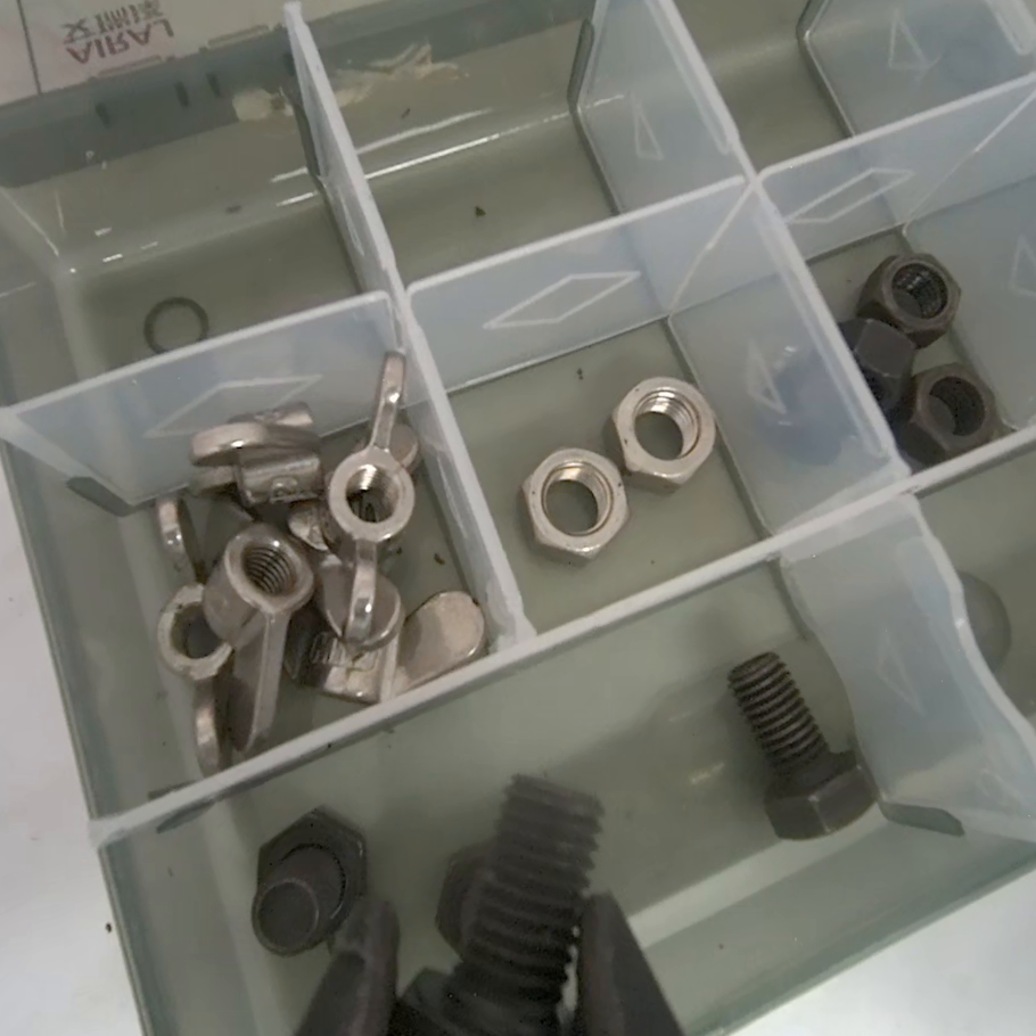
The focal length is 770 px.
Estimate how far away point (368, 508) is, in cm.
15.9
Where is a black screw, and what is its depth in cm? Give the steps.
Pixel: (519, 932)
Edge pixels: (478, 904), (578, 923)
Apparent size = sqrt((578 - 478)**2 + (923 - 904)**2) = 102 px
Physical size ~ 1.2 cm
Depth = focal length * physical size / apparent size = 770 * 1.2 / 102 = 9.1 cm
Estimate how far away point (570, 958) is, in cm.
8.9
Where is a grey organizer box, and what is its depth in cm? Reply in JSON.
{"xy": [1005, 762], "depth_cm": 13.3}
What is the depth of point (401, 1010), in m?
0.084
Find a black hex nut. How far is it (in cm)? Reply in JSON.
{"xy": [307, 894], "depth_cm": 13.5}
